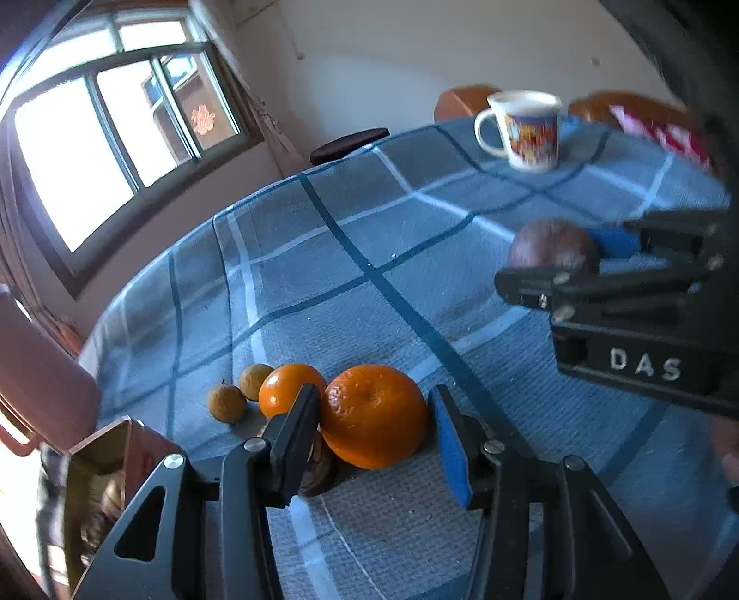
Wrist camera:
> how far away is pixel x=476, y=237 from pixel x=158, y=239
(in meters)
1.37
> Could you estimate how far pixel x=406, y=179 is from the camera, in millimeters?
314
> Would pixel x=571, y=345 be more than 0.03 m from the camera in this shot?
Yep.
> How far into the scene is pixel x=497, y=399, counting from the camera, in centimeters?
12
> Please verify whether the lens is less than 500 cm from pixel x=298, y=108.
Yep.
